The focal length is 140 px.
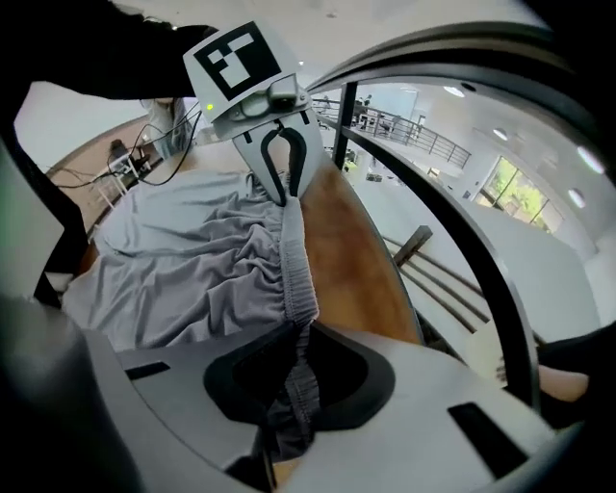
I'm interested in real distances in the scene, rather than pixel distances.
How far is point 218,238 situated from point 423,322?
2.20m

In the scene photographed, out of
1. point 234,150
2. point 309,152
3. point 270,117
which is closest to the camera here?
point 270,117

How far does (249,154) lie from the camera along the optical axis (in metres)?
0.13

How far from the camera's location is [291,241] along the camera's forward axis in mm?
144

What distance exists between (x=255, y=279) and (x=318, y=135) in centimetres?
16.6

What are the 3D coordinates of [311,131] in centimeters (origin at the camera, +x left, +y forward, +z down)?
(-0.7, 13.0, -12.8)

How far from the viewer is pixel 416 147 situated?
365.0 centimetres

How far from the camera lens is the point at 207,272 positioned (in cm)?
13.5

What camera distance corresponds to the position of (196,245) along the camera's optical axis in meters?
0.15

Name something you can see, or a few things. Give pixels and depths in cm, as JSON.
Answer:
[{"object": "waistband", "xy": [298, 270], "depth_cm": 13.0}]

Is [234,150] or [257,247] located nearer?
[257,247]

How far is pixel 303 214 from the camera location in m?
0.20

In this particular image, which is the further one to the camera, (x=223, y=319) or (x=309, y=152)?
(x=309, y=152)

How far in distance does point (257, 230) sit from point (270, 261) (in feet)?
0.13

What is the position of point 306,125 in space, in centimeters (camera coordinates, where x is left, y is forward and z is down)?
(-0.2, 12.6, -13.2)

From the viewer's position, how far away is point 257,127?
11.7 centimetres

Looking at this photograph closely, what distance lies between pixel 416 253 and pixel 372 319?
7.889 feet

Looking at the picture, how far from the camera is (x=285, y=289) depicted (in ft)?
0.41
